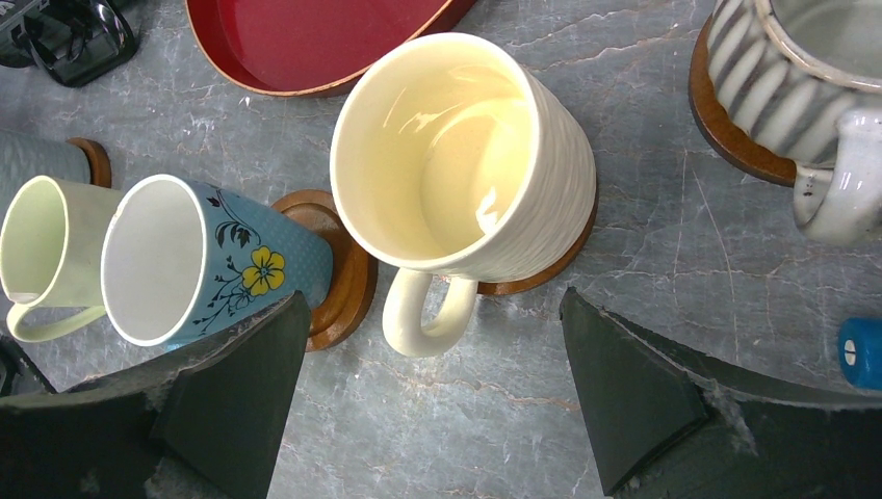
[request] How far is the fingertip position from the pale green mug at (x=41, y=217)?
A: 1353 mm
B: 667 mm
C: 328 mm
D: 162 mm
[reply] C
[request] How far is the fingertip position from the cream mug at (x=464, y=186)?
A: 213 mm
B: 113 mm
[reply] B
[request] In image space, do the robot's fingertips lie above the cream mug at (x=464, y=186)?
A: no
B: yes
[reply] A
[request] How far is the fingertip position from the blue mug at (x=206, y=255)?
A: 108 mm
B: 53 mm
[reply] A
